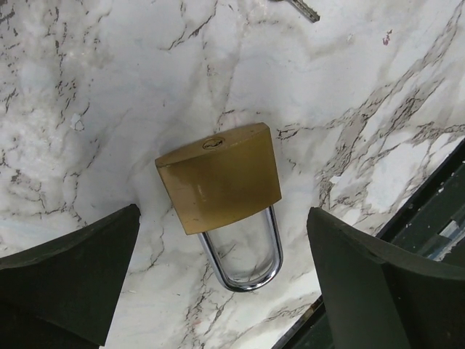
Input: Trimming the image from the bottom edge upward, which of the padlock or the key at (310, 14) stays visible longer?
Output: the key
Input: Were the wrist camera rolled upside down about its lens axis, would the key at (310, 14) show up to the right or left of the padlock?
Output: left
Input: When the padlock is pulled away from the key at (310, 14), which side of the padlock goes last, right or left?
Output: right
Input: If the photo were read like a map with north at the top, which of the key at (310, 14) or the padlock would be further north?
Output: the key
